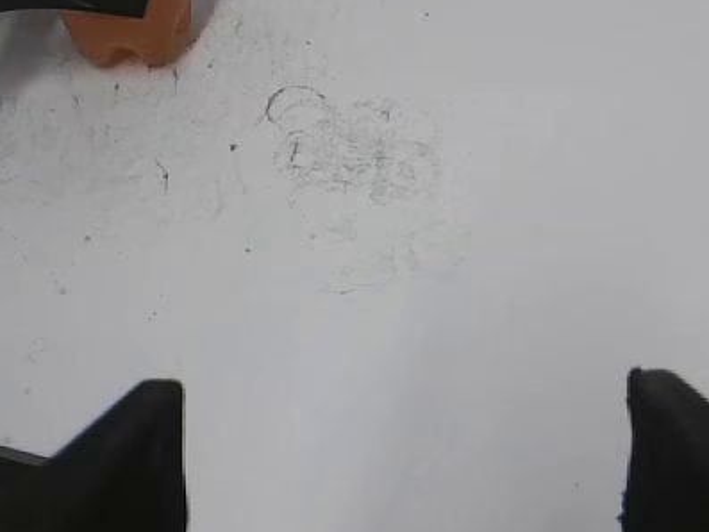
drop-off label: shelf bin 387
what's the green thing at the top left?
it's orange, not green
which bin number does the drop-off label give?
the label says shelf bin 387.
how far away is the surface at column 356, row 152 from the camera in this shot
0.413 metres or so.
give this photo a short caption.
a gripper hovers over a marked-up white surface.
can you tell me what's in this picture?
a scuffed white surface seen from above, with dark gripper fingers at the bottom corners and part of an orange object at the top left.
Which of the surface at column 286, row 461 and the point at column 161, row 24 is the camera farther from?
I think the point at column 161, row 24.
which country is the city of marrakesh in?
marrakesh is in morocco.
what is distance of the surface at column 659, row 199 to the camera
Roughly 0.395 metres from the viewpoint.
